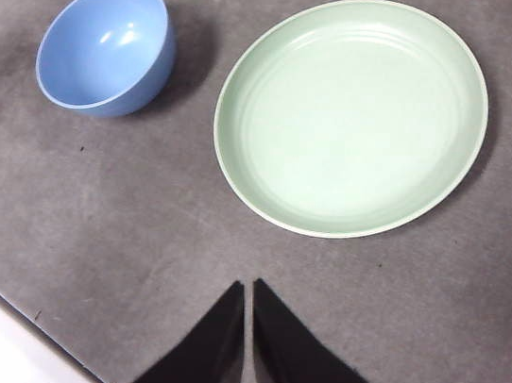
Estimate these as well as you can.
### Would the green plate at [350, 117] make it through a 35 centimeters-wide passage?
yes

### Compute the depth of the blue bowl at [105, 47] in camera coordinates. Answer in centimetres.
about 43.3 centimeters

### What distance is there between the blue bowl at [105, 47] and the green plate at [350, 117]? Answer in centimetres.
about 25.9 centimeters

